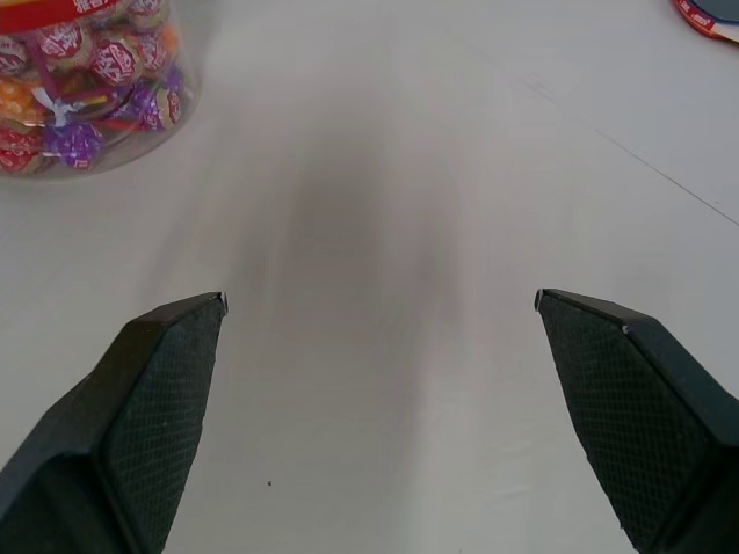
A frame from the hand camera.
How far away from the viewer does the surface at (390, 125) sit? Somewhere near 25.1 centimetres.
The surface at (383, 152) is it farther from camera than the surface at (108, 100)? Yes.
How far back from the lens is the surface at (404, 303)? That's 19.2 centimetres.
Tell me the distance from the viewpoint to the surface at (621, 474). 7.3 centimetres, roughly.
